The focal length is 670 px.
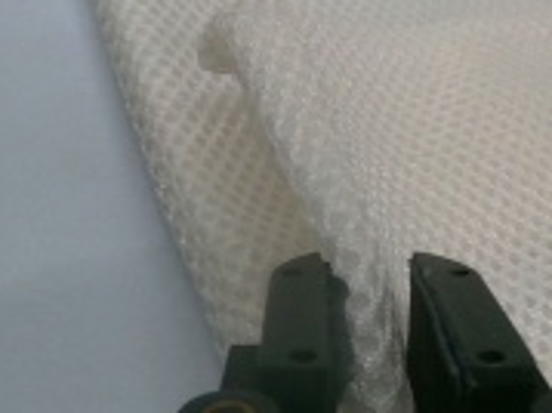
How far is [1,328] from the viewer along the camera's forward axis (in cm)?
12.8

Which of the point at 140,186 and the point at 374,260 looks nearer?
the point at 374,260

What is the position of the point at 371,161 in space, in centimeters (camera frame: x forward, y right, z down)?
(16.0, 2.3, -1.0)

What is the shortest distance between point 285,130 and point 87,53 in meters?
0.075

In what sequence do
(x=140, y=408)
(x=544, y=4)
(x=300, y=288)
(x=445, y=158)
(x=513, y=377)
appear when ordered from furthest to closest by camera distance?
(x=544, y=4), (x=445, y=158), (x=140, y=408), (x=300, y=288), (x=513, y=377)

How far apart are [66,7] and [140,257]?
71 mm

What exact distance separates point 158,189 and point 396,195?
0.177 ft

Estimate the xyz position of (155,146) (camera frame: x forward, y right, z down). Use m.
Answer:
(0.148, -0.026, -0.013)

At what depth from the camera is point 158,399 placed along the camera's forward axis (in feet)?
0.420

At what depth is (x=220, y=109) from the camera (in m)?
0.156

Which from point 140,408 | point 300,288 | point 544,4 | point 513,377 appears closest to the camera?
point 513,377

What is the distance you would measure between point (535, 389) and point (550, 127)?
0.125 m

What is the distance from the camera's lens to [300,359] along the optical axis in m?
0.078

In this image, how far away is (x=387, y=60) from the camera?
178 mm

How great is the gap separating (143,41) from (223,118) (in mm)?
30

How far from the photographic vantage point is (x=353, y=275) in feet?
0.319

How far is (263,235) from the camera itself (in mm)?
132

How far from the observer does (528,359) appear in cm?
7.3

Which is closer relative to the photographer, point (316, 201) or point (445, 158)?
point (316, 201)

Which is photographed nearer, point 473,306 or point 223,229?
point 473,306

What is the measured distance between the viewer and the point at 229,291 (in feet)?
0.416

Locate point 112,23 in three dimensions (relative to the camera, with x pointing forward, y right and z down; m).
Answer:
(0.169, -0.040, -0.044)
